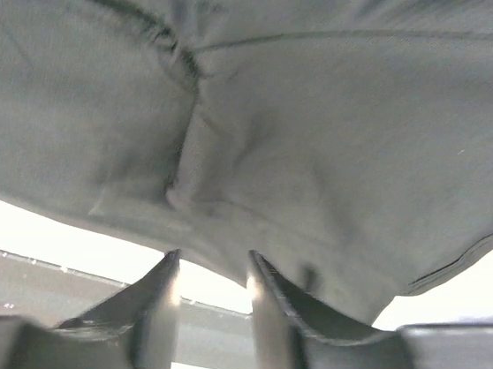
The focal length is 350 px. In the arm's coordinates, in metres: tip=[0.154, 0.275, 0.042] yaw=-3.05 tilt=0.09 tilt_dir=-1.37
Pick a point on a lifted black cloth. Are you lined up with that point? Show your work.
Lifted black cloth: pixel (281, 115)
Spot straight below the gripper: (215, 200)
Error right in the image ≈ 0.027 m
Error up in the image ≈ 0.049 m
Image right, in the arm's axes = (cos(yaw), sin(yaw)) = (cos(-3.05), sin(-3.05)) = (-0.996, -0.091)
Image up, in the arm's axes = (-sin(yaw), cos(yaw)) = (0.091, -0.996)
Move = error right · image right + error up · image up = 0.027 · (-0.996, -0.091) + 0.049 · (0.091, -0.996) = (-0.022, -0.051) m
New position = tip + move = (0.154, 0.275) + (-0.022, -0.051) = (0.132, 0.224) m
Distance to move = √((-0.022)² + (-0.051)²) = 0.056 m
Lined up (within 0.02 m)? 0.056 ≥ 0.02, so no
